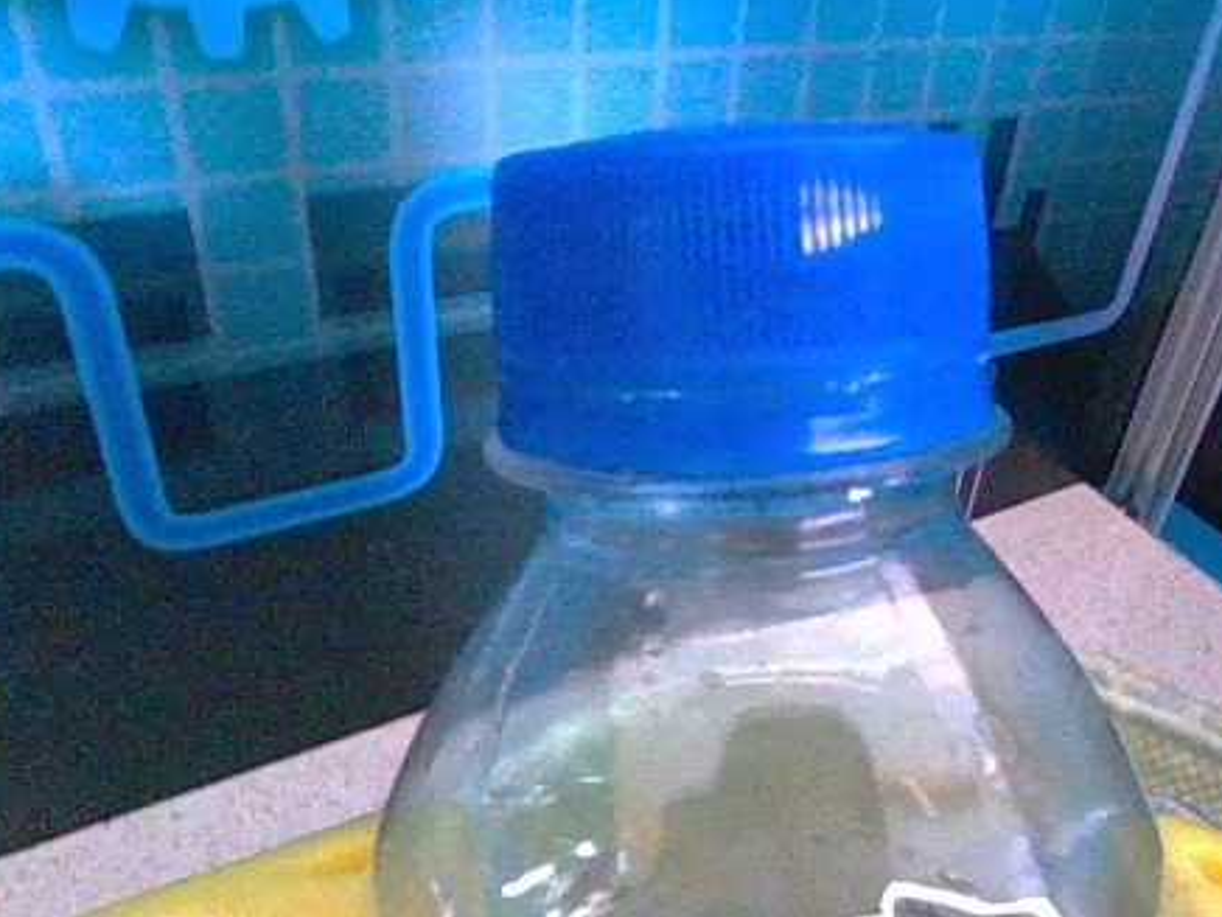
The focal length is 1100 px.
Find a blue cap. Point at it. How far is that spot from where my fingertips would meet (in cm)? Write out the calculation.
Where the fingertips would meet: at (785, 870), depth ~ 9.3 cm
Blue cap: at (735, 301), depth ~ 6.9 cm
Forward = object depth - fingertip depth = 6.9 - 9.3 = -2.4 cm
Right of the fingertips ~ -0.3 cm
Down from the fingertips ~ -4.5 cm
Total distance = sqrt(forward**2 + right**2 + down**2) = sqrt((-2.4)**2 + (-0.3)**2 + (-4.5)**2) = 5.1 cm
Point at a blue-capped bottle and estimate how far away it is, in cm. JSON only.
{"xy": [766, 837], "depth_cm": 6.7}
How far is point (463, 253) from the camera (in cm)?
45.5
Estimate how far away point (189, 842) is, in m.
0.502
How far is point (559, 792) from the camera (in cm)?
7.0
